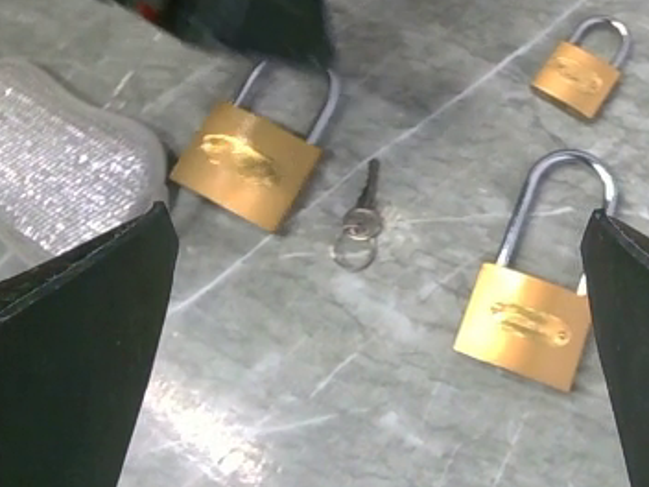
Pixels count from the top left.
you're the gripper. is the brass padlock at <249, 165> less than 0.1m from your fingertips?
no
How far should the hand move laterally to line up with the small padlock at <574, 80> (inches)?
That's 3.7in to the right.
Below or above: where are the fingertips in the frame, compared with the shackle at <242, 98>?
The fingertips appear below the shackle at <242, 98> in the frame.
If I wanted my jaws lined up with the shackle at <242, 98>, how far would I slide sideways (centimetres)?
Just about 8.5cm to the left.
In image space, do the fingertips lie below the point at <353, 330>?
No.
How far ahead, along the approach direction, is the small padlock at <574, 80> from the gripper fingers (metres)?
0.185m along the approach axis.
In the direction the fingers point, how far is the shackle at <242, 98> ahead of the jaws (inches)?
Approx. 7.7in.
